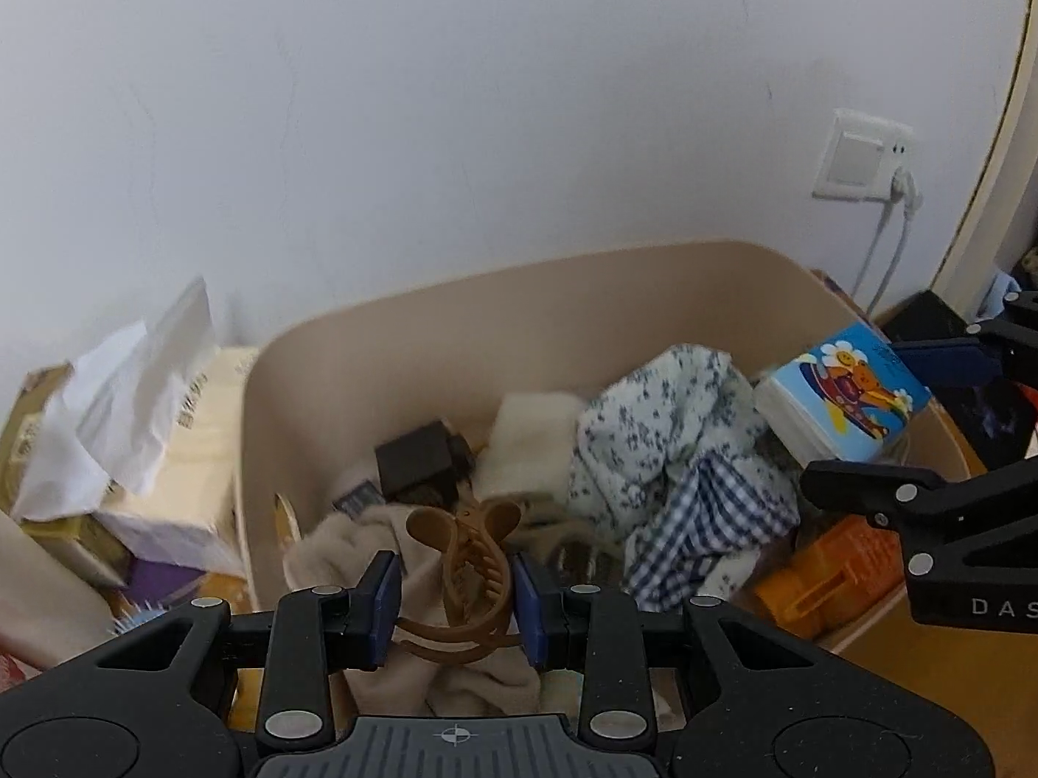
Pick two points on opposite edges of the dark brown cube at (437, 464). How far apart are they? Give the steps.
Actual size ≈ 4.9 cm
Opposite edges: (379, 475), (473, 458)
Size in pixels = √((473 - 379)² + (475 - 458)²) = 96 px
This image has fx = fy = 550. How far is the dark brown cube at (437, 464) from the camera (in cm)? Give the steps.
Distance from the camera = focal length × actual size / size in pixels = 550 × 4.9 / 96 = 28.1 cm
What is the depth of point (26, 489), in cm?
23.7
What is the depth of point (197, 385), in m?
0.274
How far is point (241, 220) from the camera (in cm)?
28.9
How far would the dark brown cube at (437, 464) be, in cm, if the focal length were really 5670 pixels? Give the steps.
Distance from the camera = focal length × actual size / size in pixels = 5670 × 4.9 / 96 = 289.4 cm
